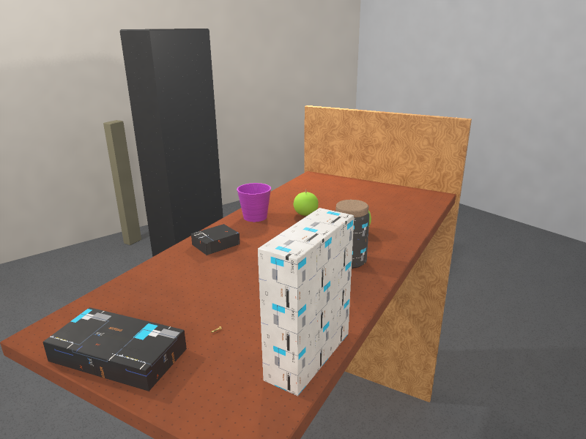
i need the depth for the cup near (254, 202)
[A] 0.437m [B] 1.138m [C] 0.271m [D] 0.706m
[B] 1.138m
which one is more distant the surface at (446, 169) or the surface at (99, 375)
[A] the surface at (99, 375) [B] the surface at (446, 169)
[B] the surface at (446, 169)
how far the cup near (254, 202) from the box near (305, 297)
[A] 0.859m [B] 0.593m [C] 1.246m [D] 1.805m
[B] 0.593m
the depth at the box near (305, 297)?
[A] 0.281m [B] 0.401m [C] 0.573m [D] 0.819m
[C] 0.573m
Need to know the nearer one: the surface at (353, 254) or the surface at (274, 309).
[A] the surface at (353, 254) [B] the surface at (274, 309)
[B] the surface at (274, 309)
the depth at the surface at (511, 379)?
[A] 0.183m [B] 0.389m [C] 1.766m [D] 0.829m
[C] 1.766m
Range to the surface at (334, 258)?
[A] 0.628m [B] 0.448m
[A] 0.628m
